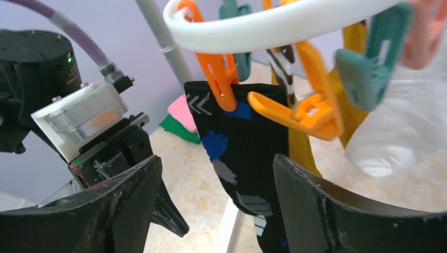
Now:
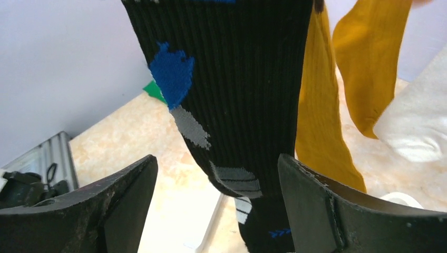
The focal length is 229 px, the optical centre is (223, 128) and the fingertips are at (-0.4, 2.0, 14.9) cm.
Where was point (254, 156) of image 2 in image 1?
[265, 188]
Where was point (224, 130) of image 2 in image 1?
[246, 174]
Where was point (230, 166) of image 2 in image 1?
[250, 195]
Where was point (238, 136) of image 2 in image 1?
[254, 176]
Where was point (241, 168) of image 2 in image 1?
[257, 196]
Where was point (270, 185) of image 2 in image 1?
[277, 205]
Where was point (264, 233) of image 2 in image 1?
[277, 243]
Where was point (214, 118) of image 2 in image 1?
[239, 167]
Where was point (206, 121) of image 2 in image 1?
[234, 168]
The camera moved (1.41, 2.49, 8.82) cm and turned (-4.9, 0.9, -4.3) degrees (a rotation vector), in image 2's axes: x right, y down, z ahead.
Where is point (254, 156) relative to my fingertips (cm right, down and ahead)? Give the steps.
In image 1: (265, 188)
Lens distortion: small
Without the rotation = (265, 188) rotated by (4.9, -0.9, 4.3) degrees = (257, 170)
Shift in y = 170 − 156 = 14 px
Pixels from centre = 170 − 128 = 42 px
Depth = (focal length × move down − pixels from centre × move ahead) ÷ shift = (229 × 2.49 − 42 × 8.82) ÷ 14 = (570.21 − 370.44) ÷ 14 = 199.77 ÷ 14 = 14.3 cm
Right of the camera = (x − centre x) × depth ÷ focal length = (254 − 223) × 14.3 ÷ 229 = 1.9 cm
Down from the camera = (y − centre y) × depth ÷ focal length = (156 − 128) × 14.3 ÷ 229 = 1.7 cm
Offset = (right, down, depth) − fingertips = (1.9, 1.7, 14.3) − (-0.4, 2.0, 14.9) = (2.3, -0.3, -0.6) cm
Is that point where the fingertips would close? maybe
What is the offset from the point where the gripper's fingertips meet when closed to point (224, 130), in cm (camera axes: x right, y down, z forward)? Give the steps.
In image 1: (246, 174)
Lens distortion: small
Without the rotation = (246, 174) rotated by (4.9, -0.9, 4.3) degrees = (239, 155)
Shift in y = 155 − 130 = 25 px
Pixels from centre = 155 − 128 = 27 px
Depth = (focal length × move down − pixels from centre × move ahead) ÷ shift = (229 × 2.49 − 27 × 8.82) ÷ 25 = (570.21 − 238.14) ÷ 25 = 332.07 ÷ 25 = 13.3 cm
Right of the camera = (x − centre x) × depth ÷ focal length = (224 − 223) × 13.3 ÷ 229 = 0.1 cm
Down from the camera = (y − centre y) × depth ÷ focal length = (130 − 128) × 13.3 ÷ 229 = 0.1 cm
Offset = (right, down, depth) − fingertips = (0.1, 0.1, 13.3) − (-0.4, 2.0, 14.9) = (0.5, -1.9, -1.6) cm
Is that point where the fingertips would close? no
